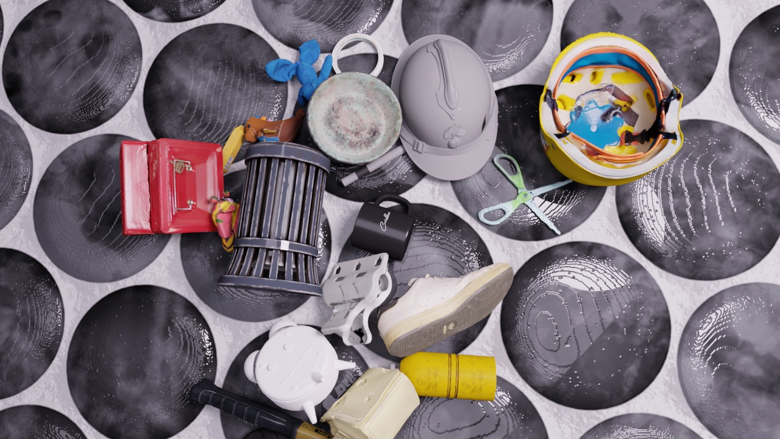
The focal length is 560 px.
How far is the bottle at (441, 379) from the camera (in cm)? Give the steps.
Edge pixels: (399, 369), (496, 375)
Actual span ≈ 15.6 cm
Span in the image = √((496 - 399)² + (375 - 369)²) = 97 px
Distance from the camera = focal length · actual span / span in the image = 560 · 15.6 / 97 = 90.1 cm
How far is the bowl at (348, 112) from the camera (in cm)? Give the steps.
Edge pixels: (307, 117), (402, 117)
Actual span ≈ 15.9 cm
Span in the image = 402 - 307 = 95 px
Distance from the camera = focal length · actual span / span in the image = 560 · 15.9 / 95 = 93.7 cm
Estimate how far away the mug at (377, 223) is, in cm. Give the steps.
Edge pixels: (393, 194), (374, 253)
Actual span ≈ 10.4 cm
Span in the image = √((393 - 374)² + (253 - 194)²) = 62 px
Distance from the camera = focal length · actual span / span in the image = 560 · 10.4 / 62 = 93.9 cm
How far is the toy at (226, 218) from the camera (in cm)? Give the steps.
Edge pixels: (224, 192), (227, 251)
Actual span ≈ 10.1 cm
Span in the image = √((227 - 224)² + (251 - 192)²) = 59 px
Distance from the camera = focal length · actual span / span in the image = 560 · 10.1 / 59 = 95.9 cm
